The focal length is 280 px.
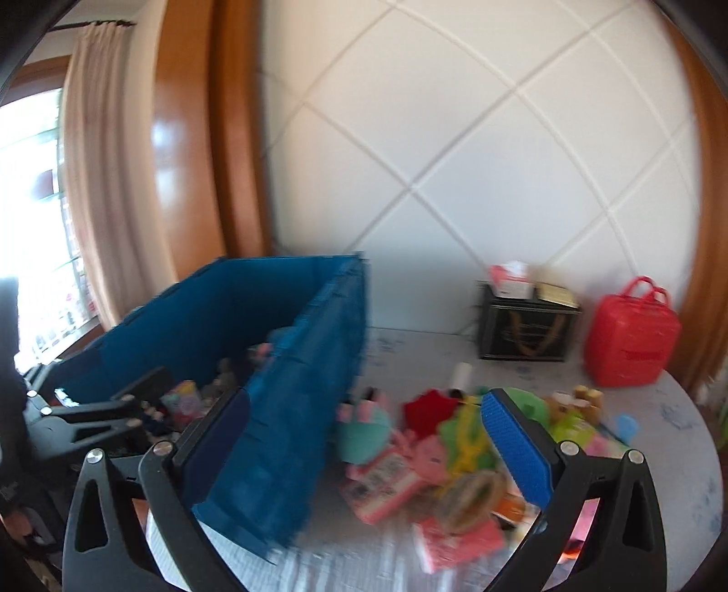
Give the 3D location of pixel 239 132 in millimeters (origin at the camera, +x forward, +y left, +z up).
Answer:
(582, 335, 455)

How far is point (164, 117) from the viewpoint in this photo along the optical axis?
0.537 metres

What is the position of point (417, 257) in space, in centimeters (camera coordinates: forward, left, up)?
(73.1, -13.8, 12.5)

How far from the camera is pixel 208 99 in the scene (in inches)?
20.30

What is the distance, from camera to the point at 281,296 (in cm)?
65.3

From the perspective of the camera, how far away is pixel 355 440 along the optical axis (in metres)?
0.358

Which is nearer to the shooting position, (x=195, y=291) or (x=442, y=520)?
(x=442, y=520)

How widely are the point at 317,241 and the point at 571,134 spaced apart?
30.43 inches

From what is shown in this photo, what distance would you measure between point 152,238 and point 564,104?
1523 millimetres

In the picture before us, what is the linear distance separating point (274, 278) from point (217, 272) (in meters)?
0.148

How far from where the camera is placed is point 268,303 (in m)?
0.666

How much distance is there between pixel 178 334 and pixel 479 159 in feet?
2.604

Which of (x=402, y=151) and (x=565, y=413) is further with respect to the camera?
(x=402, y=151)

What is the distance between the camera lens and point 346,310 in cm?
46.1

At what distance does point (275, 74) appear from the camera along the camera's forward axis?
22.40 inches

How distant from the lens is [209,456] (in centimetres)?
7.1

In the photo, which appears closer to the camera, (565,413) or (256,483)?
(256,483)
